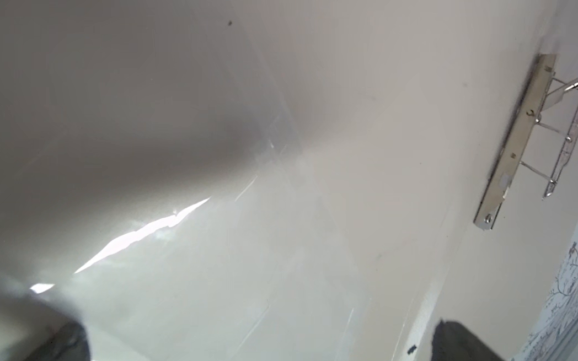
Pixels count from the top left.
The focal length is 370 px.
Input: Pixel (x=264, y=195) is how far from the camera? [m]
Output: 0.115 meters
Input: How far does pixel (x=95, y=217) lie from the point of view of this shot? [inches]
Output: 3.4 inches
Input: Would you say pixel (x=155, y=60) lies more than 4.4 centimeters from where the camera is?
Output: Yes
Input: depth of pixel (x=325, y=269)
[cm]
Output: 14.7 centimeters
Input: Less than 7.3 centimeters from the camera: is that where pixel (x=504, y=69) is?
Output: No
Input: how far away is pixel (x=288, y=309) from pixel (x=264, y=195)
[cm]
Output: 4.8 centimeters
